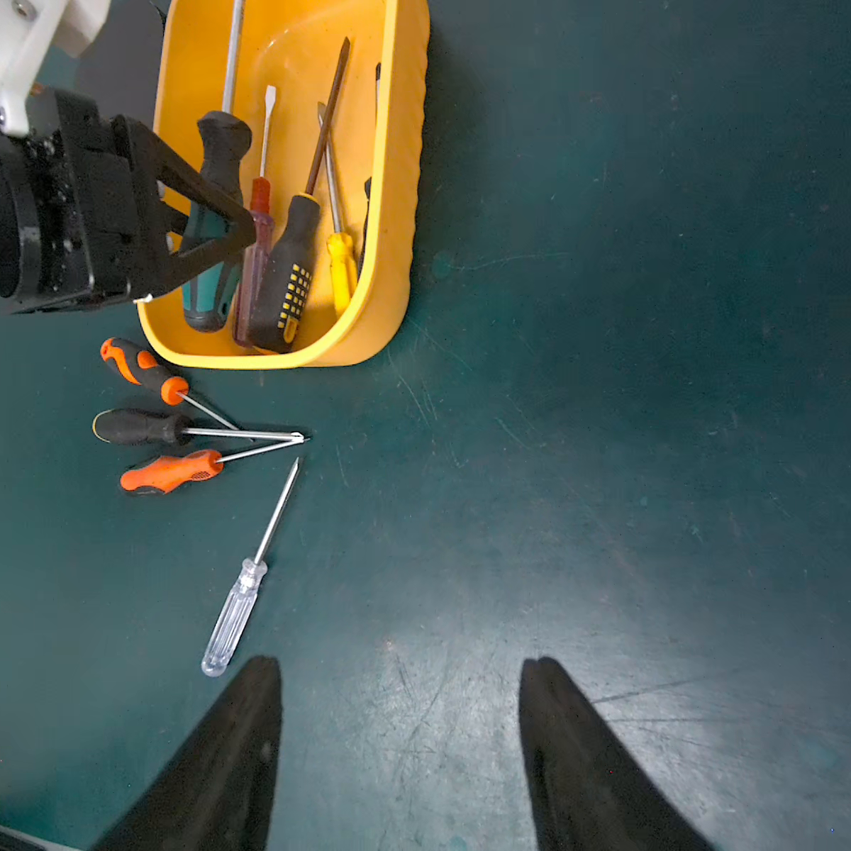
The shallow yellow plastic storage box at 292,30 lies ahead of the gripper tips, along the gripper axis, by 14.0 inches.
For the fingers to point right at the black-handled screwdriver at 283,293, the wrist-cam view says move up.
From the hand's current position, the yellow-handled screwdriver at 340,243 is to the left.
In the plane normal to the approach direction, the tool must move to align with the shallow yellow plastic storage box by 2.6 inches to the left and 6.6 inches up.
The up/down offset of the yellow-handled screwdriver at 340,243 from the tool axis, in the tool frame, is 1.9 inches up.
